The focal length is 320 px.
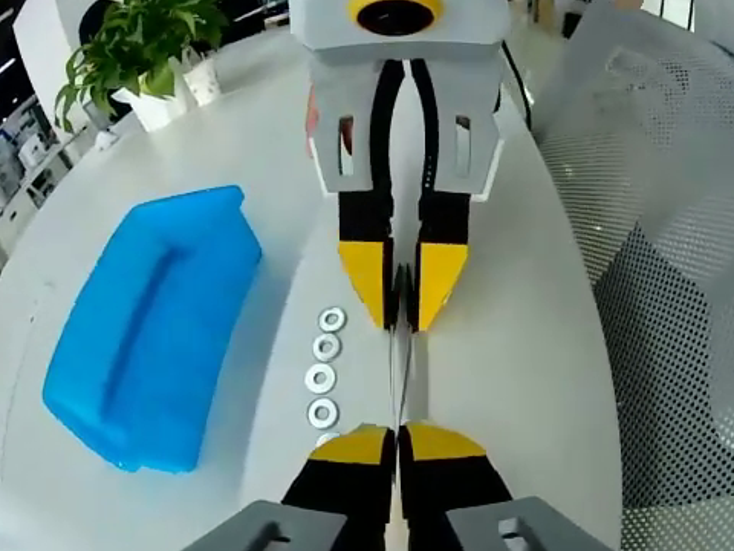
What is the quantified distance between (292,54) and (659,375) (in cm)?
87.5

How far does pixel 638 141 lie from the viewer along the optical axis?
0.516ft

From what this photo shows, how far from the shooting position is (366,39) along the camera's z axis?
3.61 inches

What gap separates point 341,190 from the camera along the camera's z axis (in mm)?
138

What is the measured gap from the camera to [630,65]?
14.8 centimetres

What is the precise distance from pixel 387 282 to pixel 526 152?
192mm

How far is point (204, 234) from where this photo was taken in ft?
0.718

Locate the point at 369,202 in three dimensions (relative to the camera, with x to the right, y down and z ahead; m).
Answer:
(0.001, -0.031, 0.137)

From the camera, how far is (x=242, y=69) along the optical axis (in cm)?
67.4

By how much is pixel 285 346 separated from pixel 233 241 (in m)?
0.069

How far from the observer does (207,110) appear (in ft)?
1.601

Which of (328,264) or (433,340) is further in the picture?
(328,264)

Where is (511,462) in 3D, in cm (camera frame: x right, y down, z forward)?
(6.2, 8.2, 11.4)

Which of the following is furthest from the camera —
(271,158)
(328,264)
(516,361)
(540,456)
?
(271,158)

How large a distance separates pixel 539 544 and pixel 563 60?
0.361 meters

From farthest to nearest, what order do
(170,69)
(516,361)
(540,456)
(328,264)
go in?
1. (170,69)
2. (328,264)
3. (516,361)
4. (540,456)

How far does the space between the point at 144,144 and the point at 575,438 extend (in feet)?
2.402

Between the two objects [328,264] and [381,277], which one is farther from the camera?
[328,264]

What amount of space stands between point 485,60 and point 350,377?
15.7cm

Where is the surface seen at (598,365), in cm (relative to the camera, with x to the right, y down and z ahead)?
(11.7, 4.5, 12.9)

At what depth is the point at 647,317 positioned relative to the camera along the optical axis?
137mm

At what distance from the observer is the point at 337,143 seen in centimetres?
13.2

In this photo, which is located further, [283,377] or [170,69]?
[170,69]
